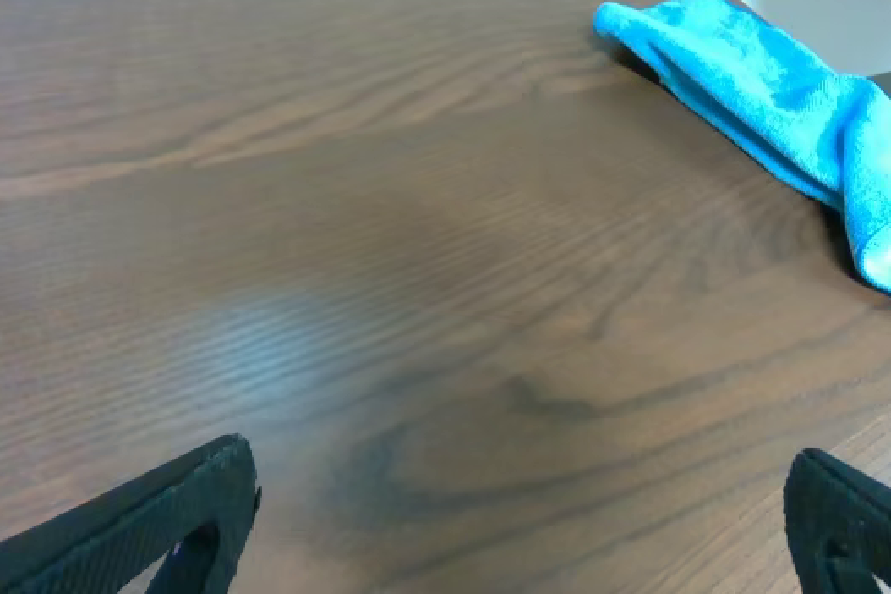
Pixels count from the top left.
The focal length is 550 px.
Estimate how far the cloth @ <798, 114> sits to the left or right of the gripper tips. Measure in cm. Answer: 19.4 to the right
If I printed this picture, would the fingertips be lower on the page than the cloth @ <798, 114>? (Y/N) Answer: Y.
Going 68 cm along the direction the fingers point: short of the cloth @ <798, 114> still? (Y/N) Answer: N.
